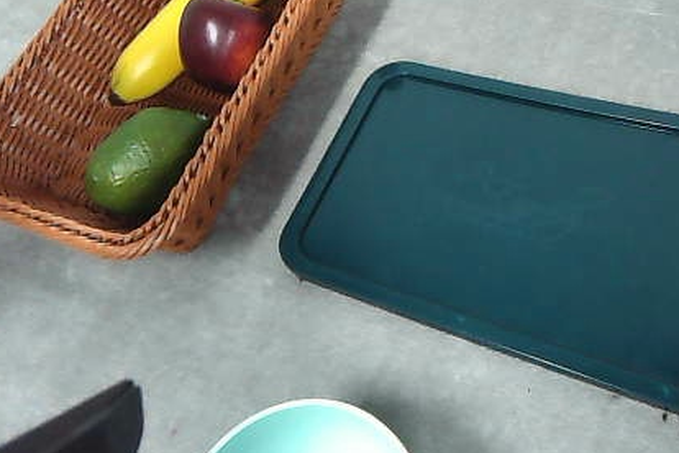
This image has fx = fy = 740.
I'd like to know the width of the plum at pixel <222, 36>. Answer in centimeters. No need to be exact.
The plum at pixel <222, 36>: about 5cm.
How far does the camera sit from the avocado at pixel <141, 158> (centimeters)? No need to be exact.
It's 44cm away.
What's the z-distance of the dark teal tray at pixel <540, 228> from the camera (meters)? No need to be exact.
Depth: 0.41m.
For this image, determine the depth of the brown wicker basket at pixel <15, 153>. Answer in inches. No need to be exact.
Maybe 20in.
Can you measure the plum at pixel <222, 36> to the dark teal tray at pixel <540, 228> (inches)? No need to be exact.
Roughly 9in.
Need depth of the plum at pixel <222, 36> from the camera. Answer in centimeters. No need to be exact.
It's 46cm away.
